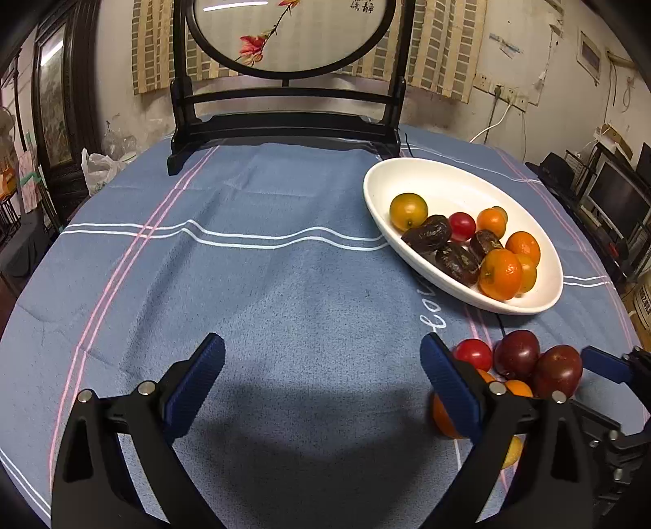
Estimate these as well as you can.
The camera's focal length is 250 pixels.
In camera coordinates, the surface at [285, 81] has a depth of 29.3 cm.
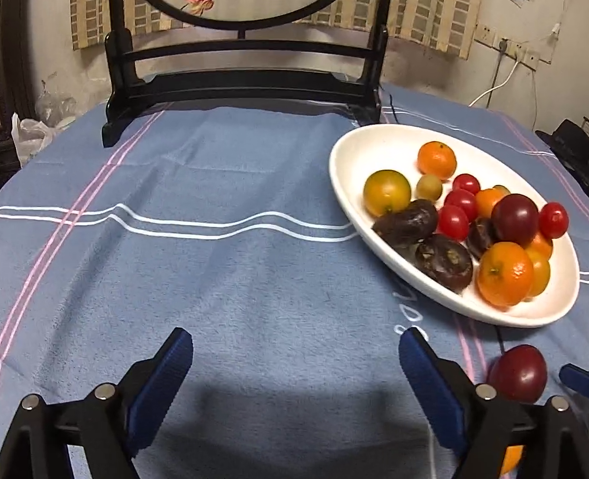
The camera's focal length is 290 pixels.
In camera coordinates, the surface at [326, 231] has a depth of 21.2 cm.
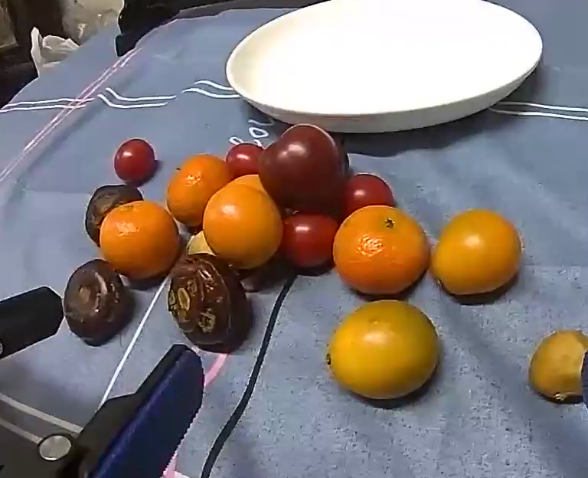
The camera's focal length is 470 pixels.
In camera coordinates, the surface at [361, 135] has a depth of 30.9 cm.
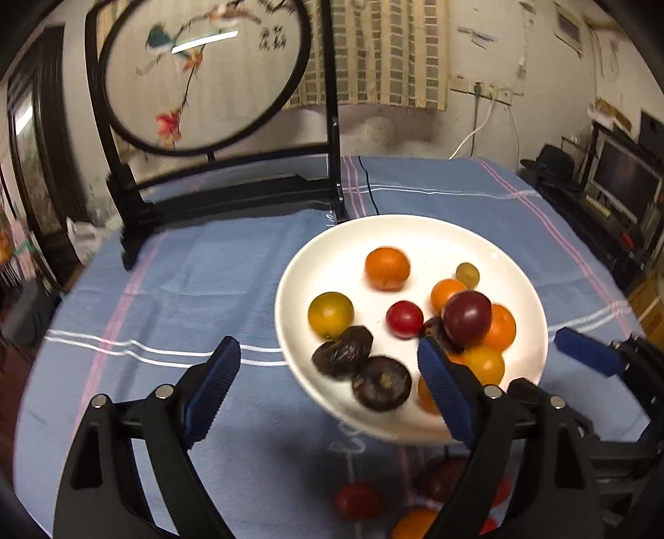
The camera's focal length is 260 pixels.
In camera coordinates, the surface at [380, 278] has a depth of 23.1 cm.
